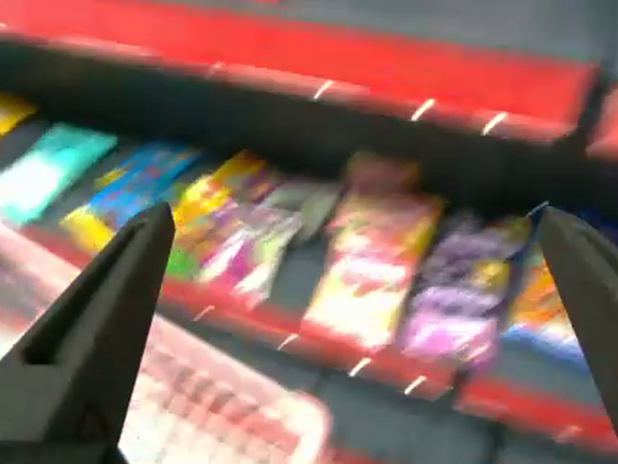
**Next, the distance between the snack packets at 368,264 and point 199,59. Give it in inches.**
Estimated: 14.9 in.

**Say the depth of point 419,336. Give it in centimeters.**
Its depth is about 59.8 cm.

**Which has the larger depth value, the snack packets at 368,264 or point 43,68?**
I'd go with point 43,68.

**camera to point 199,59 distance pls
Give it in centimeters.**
It's 35.5 cm away.

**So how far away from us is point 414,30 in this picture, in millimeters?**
I'd say 290 mm.

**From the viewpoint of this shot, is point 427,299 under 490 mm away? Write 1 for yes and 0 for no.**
0

